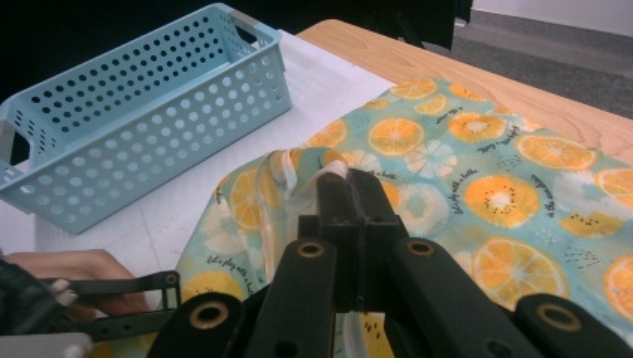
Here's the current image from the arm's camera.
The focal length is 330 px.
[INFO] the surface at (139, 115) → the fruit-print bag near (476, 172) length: 11 inches.
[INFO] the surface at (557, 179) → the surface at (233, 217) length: 9 inches.
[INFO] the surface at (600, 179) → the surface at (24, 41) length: 42 inches.
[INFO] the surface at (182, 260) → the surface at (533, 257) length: 9 inches.
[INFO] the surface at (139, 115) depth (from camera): 11 inches.
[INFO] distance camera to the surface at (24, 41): 30 inches.
